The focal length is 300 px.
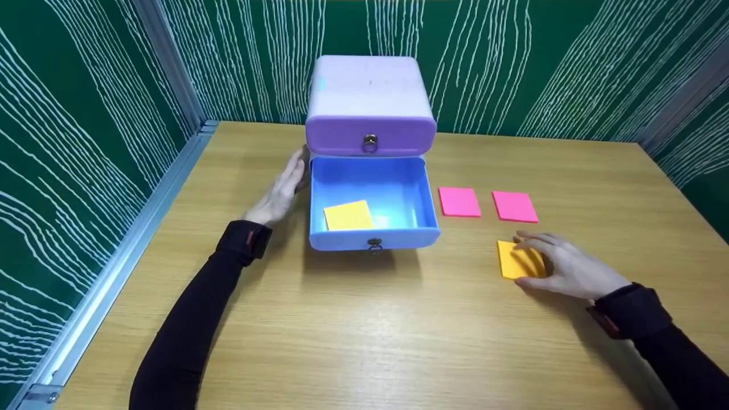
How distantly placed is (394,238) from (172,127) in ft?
2.15

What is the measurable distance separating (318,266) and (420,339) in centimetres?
20.4

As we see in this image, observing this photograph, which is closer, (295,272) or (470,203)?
(295,272)

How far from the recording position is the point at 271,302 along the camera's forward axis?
48.8 centimetres

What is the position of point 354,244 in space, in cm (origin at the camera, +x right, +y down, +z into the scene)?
(0.6, 5.7, 46.3)

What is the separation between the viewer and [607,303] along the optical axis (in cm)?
41.5

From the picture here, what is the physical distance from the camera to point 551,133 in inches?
31.60

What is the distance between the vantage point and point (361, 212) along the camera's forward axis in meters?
0.52

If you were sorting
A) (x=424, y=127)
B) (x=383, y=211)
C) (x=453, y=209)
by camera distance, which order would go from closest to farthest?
(x=424, y=127)
(x=383, y=211)
(x=453, y=209)

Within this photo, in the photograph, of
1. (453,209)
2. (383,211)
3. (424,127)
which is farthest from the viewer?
(453,209)

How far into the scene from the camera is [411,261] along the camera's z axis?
54.3cm

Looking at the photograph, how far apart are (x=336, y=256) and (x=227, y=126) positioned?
479mm

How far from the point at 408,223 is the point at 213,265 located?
0.31m

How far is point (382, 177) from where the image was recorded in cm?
56.0

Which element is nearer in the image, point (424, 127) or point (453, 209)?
point (424, 127)

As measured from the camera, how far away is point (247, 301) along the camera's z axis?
488mm

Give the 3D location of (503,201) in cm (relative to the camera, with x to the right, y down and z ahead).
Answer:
(32.3, -1.2, 63.5)

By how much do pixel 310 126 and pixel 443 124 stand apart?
0.48 metres

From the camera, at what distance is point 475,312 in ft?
1.59

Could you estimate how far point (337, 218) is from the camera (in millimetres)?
506

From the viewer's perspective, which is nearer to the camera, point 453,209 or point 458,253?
point 458,253

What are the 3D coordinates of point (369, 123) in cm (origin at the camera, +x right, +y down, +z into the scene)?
(2.8, -12.7, 45.5)

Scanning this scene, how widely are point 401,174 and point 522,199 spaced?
0.932 ft
